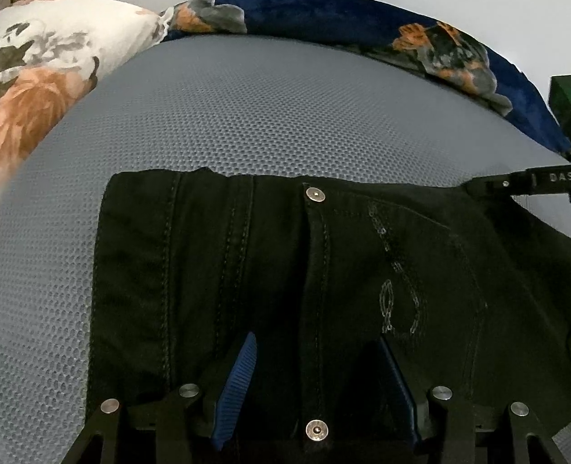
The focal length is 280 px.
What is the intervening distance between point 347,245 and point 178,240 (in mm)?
91

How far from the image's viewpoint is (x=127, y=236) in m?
0.140

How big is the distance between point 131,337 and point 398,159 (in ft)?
0.801

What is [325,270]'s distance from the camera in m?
0.139

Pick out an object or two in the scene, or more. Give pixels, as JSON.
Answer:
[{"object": "black cable", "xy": [570, 343]}, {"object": "blue floral blanket", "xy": [358, 17]}, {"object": "white floral pillow", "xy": [19, 72]}, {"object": "grey mesh mattress", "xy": [268, 117]}]

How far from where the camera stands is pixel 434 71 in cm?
40.5

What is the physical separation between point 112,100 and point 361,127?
270 millimetres

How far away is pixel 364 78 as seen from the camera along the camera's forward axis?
343 millimetres

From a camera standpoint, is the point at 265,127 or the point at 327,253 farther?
the point at 265,127

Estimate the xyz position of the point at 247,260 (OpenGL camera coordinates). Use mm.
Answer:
(-19, -14, -139)

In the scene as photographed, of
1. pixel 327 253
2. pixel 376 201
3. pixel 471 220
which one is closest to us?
pixel 327 253

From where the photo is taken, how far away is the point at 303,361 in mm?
119

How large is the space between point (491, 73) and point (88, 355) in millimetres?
680

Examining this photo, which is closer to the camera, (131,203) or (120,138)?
(131,203)

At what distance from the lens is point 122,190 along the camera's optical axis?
152 mm

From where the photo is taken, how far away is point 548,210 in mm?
265

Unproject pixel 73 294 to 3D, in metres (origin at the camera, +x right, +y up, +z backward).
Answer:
(-0.126, -0.031, -0.126)

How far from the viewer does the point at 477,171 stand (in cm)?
26.0
